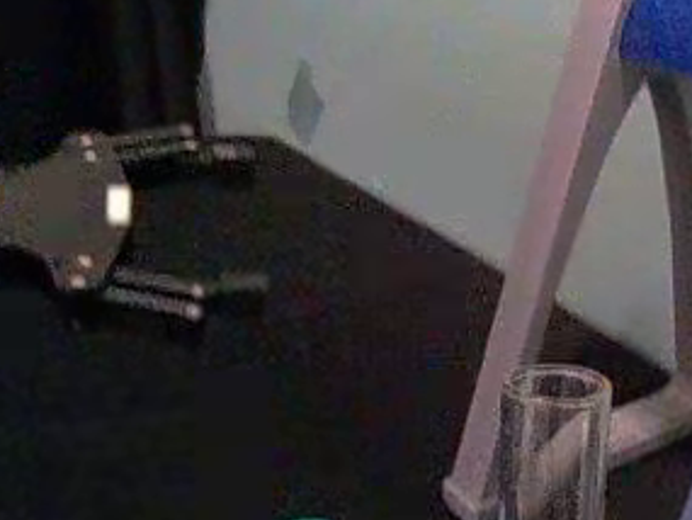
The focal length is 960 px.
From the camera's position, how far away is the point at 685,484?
1.405 feet

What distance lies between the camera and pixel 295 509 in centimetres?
42.5

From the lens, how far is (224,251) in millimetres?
691

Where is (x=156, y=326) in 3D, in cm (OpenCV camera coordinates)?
(-6.9, 2.6, 37.0)

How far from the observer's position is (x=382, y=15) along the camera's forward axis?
0.72 meters

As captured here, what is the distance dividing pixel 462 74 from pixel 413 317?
0.17 m

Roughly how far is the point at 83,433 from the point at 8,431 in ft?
0.12

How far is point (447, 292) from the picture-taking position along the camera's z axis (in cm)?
61.7

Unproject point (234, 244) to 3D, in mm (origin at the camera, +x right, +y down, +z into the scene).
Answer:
(-76, -10, 699)

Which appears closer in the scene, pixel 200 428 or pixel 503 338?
pixel 503 338

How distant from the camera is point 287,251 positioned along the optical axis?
26.99 inches

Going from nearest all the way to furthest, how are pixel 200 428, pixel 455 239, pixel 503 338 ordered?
pixel 503 338, pixel 200 428, pixel 455 239

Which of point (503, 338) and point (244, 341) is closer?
point (503, 338)

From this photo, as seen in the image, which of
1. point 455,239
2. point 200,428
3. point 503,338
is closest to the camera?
point 503,338

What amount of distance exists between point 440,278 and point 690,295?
0.717 feet

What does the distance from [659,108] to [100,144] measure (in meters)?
0.23

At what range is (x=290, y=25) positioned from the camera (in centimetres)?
84.9

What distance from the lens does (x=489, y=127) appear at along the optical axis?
634 mm

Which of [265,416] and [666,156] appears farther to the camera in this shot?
[265,416]

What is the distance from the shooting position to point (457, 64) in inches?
25.55

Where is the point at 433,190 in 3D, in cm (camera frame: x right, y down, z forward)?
(6.6, -5.1, 71.2)

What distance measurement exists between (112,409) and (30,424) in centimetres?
3.9

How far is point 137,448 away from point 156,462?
0.65 inches
